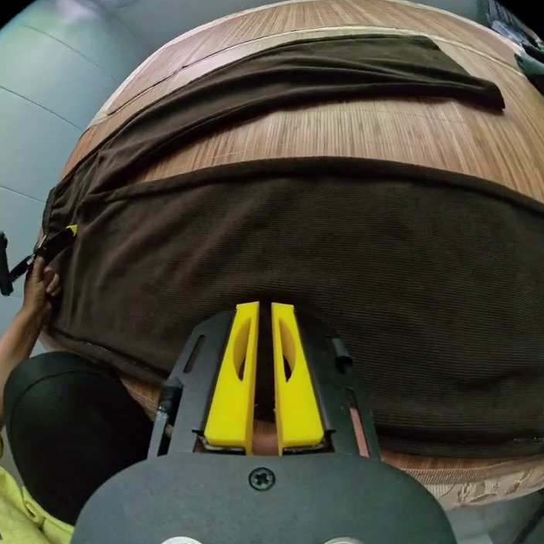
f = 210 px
From where the picture was taken, the surface at (231,145) is about 0.27 meters away.
The surface at (144,187) appears at a camera distance of 0.30 meters.
Seen from the camera, of the surface at (182,179) and the surface at (365,217) the further one is the surface at (182,179).
Looking through the camera, the surface at (249,152) is about 0.26 meters away.
Measured from the camera, the surface at (415,385) is 0.14 meters away.
